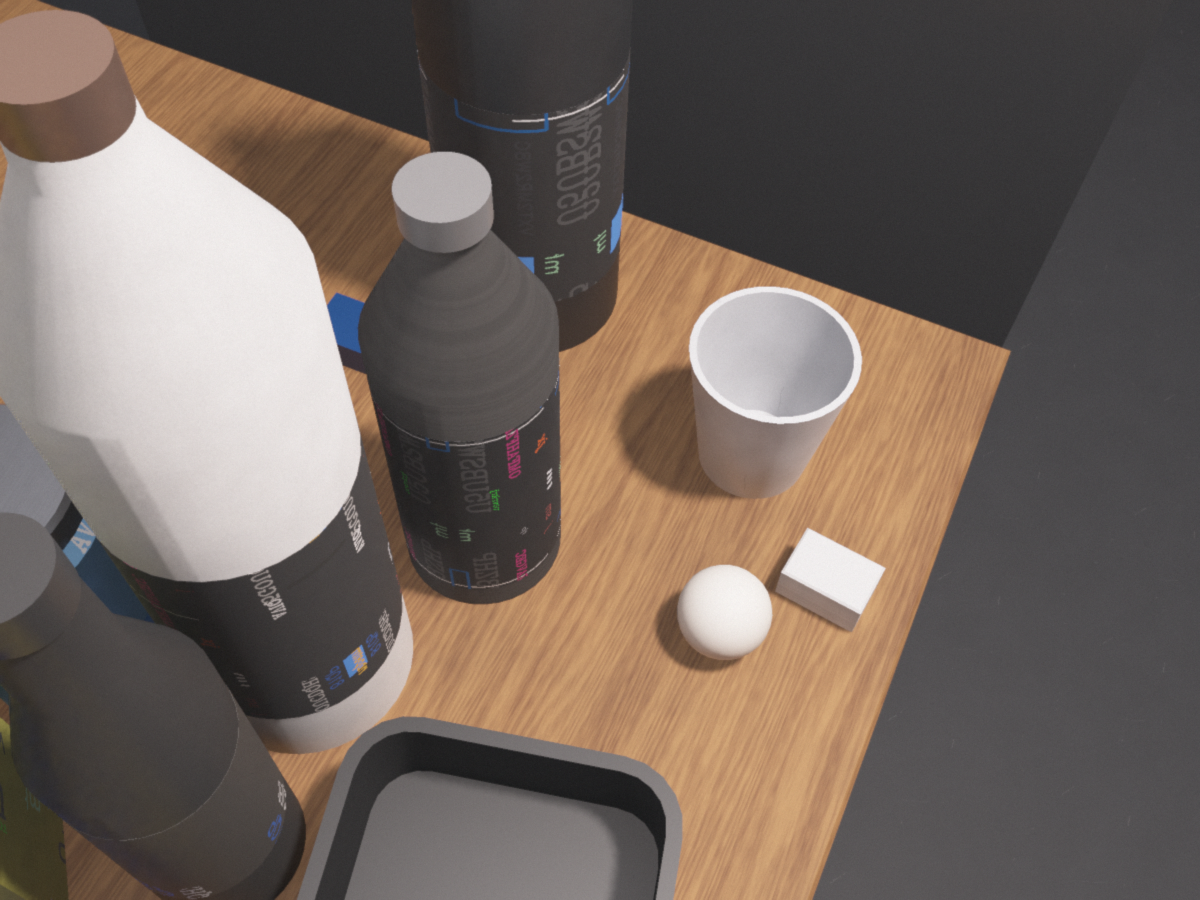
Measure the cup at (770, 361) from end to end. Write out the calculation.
Real size ≈ 9.3 cm
Endpoints: (704, 470), (811, 296)
Apparent size = √((811 - 704)² + (470 - 296)²) = 204 px
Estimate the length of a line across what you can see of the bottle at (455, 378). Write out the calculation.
Real size ≈ 6.7 cm
Endpoints: (367, 380), (559, 376)
Apparent size = √((559 - 367)² + (380 - 376)²) = 192 px
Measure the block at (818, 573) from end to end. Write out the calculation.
Real size ≈ 3.7 cm
Endpoints: (790, 558), (868, 600)
Apparent size = √((868 - 790)² + (600 - 558)²) = 89 px
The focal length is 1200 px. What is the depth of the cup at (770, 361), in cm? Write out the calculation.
Distance = focal length · real size / apparent size = 1200 · 9.3 / 204 = 54.7 cm
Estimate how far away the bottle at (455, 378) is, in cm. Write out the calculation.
Distance = focal length · real size / apparent size = 1200 · 6.7 / 192 = 41.9 cm
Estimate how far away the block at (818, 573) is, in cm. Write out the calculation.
Distance = focal length · real size / apparent size = 1200 · 3.7 / 89 = 49.9 cm
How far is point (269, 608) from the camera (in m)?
0.380
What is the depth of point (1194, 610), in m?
1.368
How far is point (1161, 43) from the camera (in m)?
1.917
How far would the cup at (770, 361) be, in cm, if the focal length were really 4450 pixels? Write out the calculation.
Distance = focal length · real size / apparent size = 4450 · 9.3 / 204 = 202.9 cm
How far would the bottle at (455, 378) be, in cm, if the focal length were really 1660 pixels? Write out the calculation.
Distance = focal length · real size / apparent size = 1660 · 6.7 / 192 = 57.9 cm
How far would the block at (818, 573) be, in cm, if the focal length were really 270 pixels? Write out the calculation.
Distance = focal length · real size / apparent size = 270 · 3.7 / 89 = 11.2 cm
